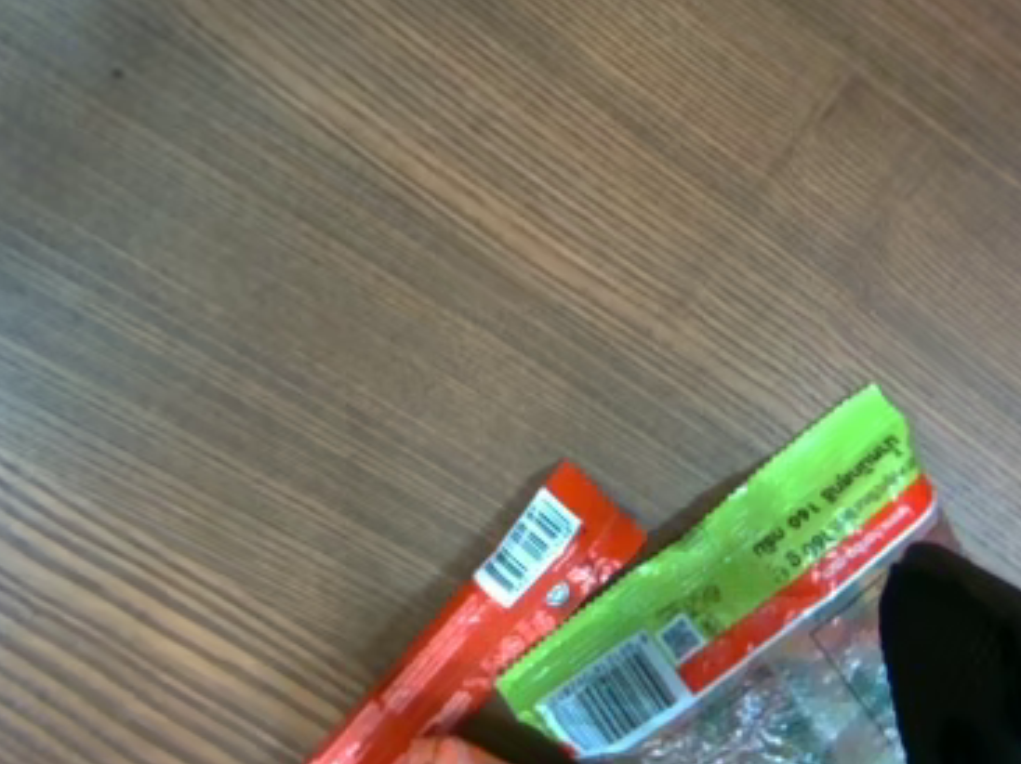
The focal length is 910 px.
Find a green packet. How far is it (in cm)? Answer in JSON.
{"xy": [829, 508], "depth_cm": 26.7}
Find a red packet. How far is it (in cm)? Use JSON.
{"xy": [567, 547], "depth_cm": 26.3}
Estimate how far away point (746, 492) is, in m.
0.267
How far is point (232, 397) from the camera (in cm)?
25.0
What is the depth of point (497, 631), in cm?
26.3
